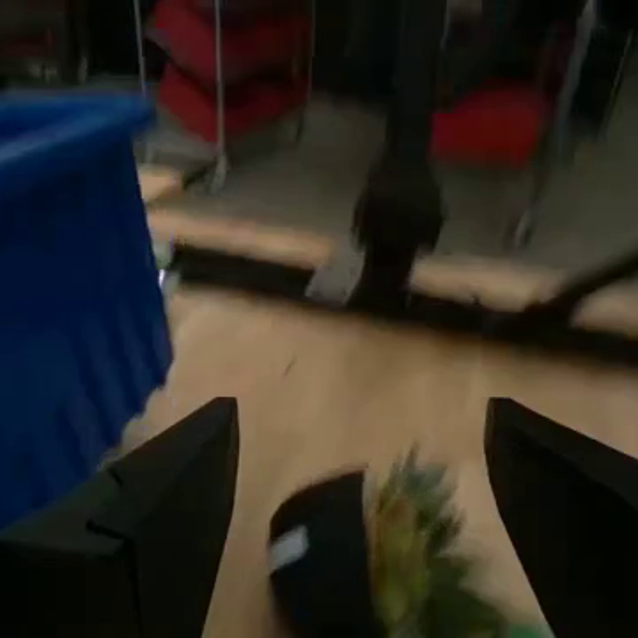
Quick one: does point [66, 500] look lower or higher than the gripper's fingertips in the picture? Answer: lower
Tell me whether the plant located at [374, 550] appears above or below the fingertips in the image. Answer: below
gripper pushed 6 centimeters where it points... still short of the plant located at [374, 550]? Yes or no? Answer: yes
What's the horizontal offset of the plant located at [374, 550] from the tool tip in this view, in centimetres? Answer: 1.9 right
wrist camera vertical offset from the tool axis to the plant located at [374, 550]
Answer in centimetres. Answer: 15.2 down
